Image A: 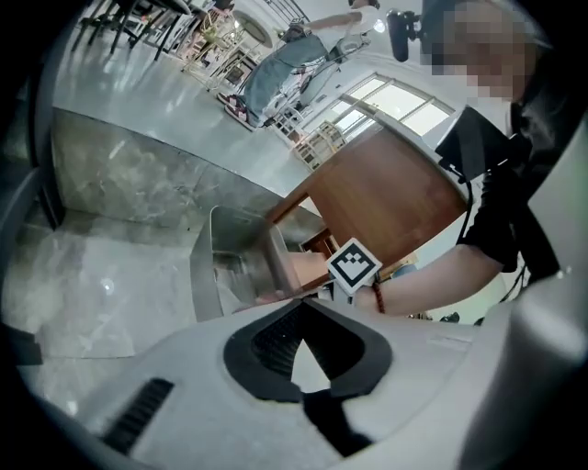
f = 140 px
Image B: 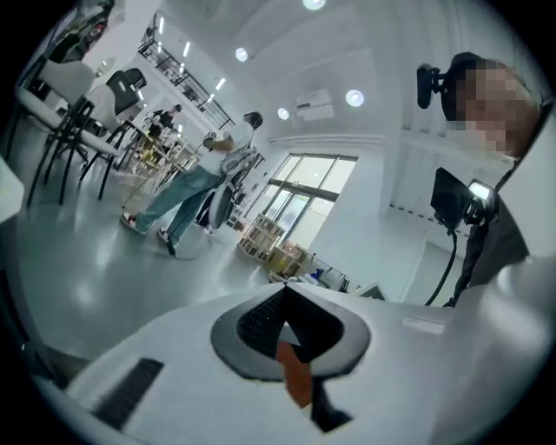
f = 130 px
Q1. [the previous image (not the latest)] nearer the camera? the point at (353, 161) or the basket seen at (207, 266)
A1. The basket seen at (207, 266)

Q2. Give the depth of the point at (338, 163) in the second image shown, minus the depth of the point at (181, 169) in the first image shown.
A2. 4189mm

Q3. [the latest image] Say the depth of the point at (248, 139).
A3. 1080mm

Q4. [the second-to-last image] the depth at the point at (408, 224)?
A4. 305mm

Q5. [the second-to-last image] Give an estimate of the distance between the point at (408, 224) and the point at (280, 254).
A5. 416mm

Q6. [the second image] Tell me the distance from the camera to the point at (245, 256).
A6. 2475mm

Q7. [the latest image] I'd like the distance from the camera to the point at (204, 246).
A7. 1622mm

